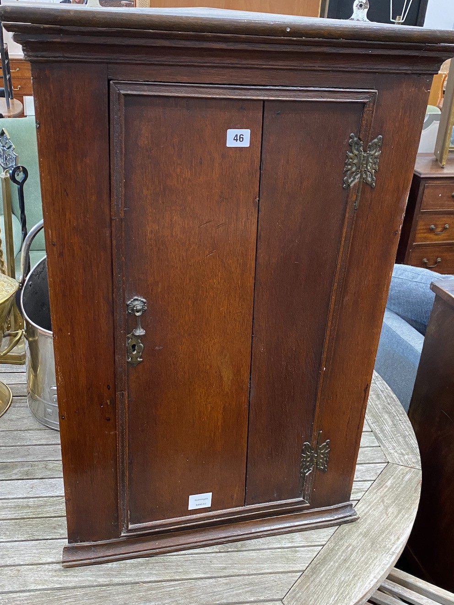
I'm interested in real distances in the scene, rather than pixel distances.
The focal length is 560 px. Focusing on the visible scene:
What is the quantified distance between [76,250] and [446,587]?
137cm

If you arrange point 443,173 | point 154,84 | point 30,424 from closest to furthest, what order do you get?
point 154,84
point 30,424
point 443,173

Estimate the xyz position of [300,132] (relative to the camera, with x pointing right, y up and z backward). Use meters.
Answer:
(0.11, 0.25, -0.82)

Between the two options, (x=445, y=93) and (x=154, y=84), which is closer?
(x=154, y=84)

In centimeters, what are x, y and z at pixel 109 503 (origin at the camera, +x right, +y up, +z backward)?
(-21, -36, -100)

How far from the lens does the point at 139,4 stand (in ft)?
7.37

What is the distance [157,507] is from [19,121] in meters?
2.68

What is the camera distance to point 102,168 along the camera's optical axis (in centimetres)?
76

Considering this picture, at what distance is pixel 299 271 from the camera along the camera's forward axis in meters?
0.92

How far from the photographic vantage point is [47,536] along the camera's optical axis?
3.52 feet

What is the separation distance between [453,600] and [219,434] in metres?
0.70

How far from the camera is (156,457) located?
100 cm

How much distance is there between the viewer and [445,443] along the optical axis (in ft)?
4.89

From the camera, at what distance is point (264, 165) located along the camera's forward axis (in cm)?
83

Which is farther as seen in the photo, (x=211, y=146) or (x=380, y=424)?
(x=380, y=424)

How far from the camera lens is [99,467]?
972 millimetres

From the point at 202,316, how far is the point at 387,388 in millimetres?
895

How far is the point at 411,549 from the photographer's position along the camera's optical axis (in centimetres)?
166

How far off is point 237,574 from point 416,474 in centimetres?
51

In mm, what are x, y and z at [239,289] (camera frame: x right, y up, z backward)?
(20, 21, -906)

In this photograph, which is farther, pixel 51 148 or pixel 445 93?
pixel 445 93

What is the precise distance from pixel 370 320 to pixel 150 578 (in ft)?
1.99

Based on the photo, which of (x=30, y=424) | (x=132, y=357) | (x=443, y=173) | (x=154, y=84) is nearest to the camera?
(x=154, y=84)
